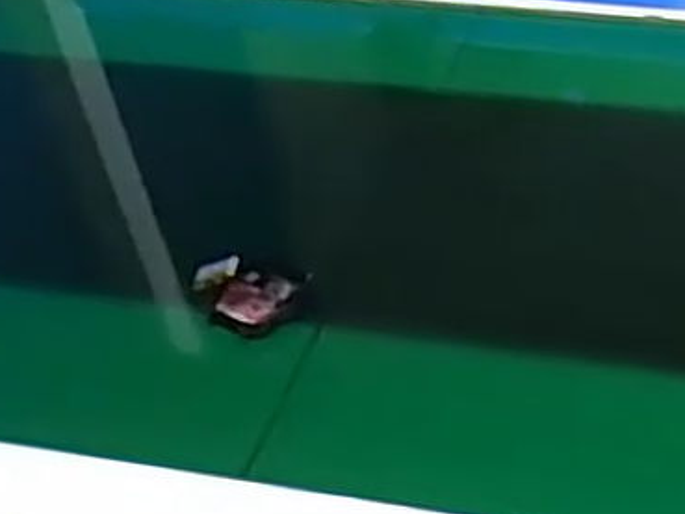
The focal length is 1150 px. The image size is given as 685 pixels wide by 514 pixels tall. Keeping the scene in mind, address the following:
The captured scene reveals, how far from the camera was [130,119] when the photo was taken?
94.9cm

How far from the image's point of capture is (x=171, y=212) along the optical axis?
99.5 cm

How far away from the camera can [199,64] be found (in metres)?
0.89

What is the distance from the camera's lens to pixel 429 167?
3.008ft

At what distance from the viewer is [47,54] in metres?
0.91

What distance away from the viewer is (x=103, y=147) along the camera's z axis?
3.145ft

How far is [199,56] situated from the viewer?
0.88 meters

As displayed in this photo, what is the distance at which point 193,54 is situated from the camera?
0.89 m
